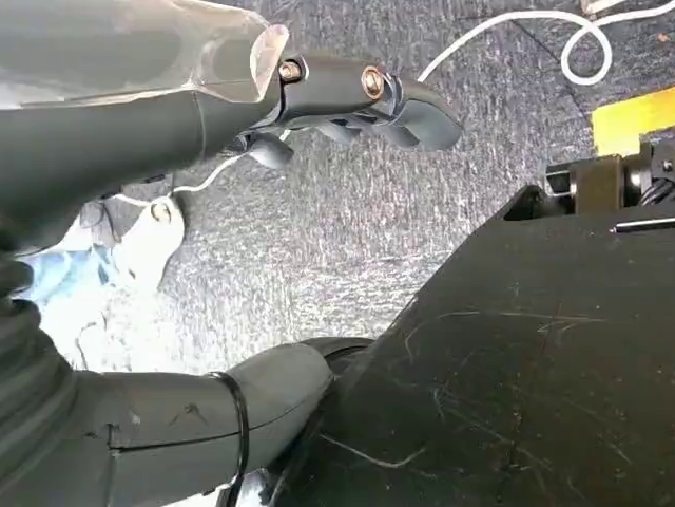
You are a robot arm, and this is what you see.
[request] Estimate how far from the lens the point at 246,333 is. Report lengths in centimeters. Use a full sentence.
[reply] From the lens, the point at 246,333 is about 87.9cm away.
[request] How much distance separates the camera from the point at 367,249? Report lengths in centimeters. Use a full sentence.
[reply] The point at 367,249 is at a depth of 69.0cm.
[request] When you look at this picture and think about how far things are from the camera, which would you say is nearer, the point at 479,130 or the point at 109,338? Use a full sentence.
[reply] Looking at the point at 479,130 and the point at 109,338, what sits nearer the lens is the point at 479,130.
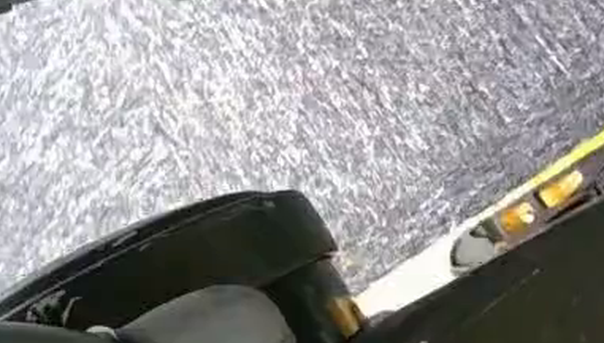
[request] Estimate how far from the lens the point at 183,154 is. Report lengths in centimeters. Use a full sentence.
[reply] From the lens, the point at 183,154 is about 69.3cm away.
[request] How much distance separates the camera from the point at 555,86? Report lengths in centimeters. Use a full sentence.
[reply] The point at 555,86 is at a depth of 51.5cm.
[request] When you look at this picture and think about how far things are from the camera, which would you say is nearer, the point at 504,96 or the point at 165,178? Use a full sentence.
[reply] Looking at the point at 504,96 and the point at 165,178, what sits nearer the lens is the point at 504,96.
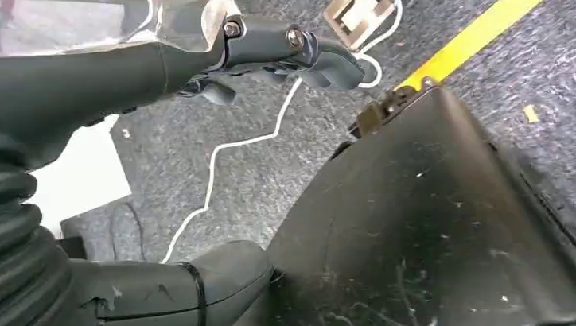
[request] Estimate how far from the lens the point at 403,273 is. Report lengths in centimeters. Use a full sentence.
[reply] From the lens, the point at 403,273 is about 6.2cm away.
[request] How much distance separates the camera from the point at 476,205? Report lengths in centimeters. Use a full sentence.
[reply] The point at 476,205 is at a depth of 6.2cm.
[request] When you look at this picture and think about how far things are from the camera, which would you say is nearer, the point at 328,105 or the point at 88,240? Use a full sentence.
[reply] Looking at the point at 328,105 and the point at 88,240, what sits nearer the lens is the point at 328,105.
